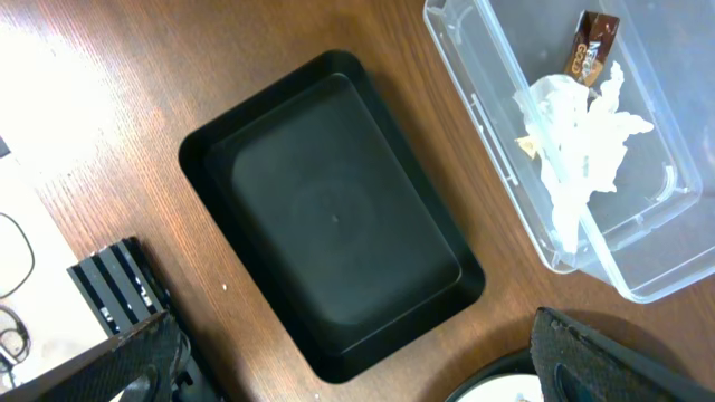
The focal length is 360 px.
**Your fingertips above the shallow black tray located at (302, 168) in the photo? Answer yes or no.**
No.

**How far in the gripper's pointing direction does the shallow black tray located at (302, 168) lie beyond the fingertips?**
Around 10.7 inches to go.

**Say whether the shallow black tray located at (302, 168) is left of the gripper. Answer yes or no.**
Yes.

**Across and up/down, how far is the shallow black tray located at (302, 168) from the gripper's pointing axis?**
Go 2.3 inches left and 2.3 inches down.

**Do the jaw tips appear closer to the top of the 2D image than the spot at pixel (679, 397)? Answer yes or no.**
Yes.

